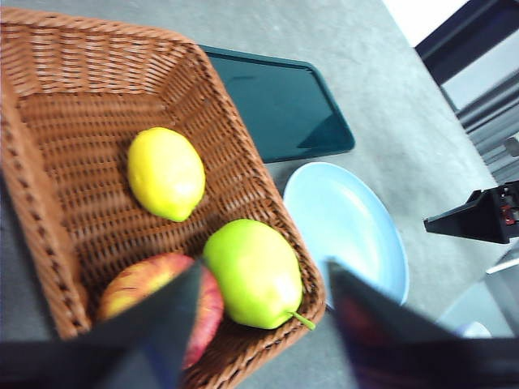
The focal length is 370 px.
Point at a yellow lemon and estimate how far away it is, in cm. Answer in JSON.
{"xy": [166, 176], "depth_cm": 27.4}
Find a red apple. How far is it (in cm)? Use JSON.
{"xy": [139, 279], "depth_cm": 21.3}
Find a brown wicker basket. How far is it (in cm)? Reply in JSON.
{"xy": [87, 83], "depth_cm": 32.2}
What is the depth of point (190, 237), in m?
0.323
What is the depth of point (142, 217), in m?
0.305
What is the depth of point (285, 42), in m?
0.595
